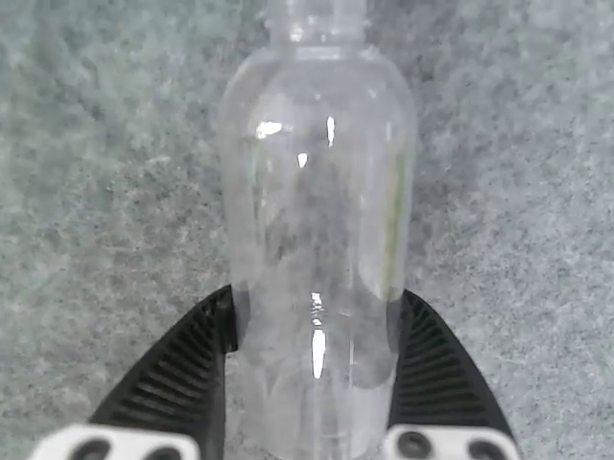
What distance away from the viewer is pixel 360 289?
0.429 feet

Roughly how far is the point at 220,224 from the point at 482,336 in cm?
9.8

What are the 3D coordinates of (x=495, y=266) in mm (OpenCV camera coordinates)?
(61, 12, 148)

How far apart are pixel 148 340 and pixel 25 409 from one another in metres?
0.045

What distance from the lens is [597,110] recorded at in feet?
0.466

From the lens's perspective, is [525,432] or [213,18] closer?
[213,18]

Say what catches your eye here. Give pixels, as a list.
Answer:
- clear bottle [317,192]

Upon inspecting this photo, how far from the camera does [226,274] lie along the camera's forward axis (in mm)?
136

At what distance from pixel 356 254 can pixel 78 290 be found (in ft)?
0.281

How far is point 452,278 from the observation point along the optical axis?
0.481ft

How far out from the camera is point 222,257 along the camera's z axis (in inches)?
5.33

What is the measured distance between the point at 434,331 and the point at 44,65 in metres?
0.127

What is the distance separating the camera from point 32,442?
0.140 meters

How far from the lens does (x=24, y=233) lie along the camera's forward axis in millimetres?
128

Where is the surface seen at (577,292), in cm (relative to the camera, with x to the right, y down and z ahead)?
(9.2, 2.2, 15.3)

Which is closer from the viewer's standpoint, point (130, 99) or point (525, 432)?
point (130, 99)

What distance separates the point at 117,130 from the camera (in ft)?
0.412
